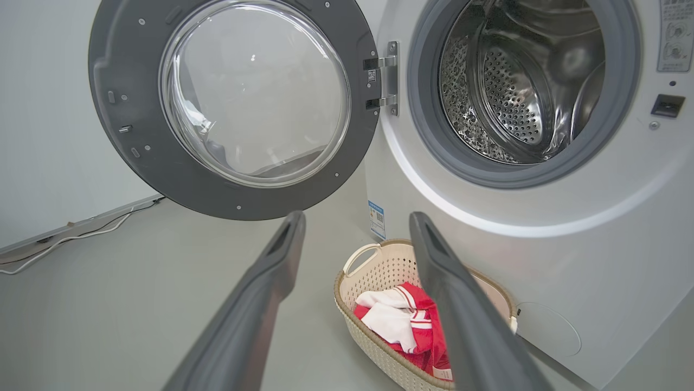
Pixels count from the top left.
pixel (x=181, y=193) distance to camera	44.1 centimeters.
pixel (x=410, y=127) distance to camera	51.2 centimeters.
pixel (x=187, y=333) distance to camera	62.3 centimeters.
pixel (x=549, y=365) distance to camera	49.0 centimeters.
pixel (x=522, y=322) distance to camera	49.8 centimeters.
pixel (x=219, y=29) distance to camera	36.2 centimeters.
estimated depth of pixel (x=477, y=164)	46.4 centimeters.
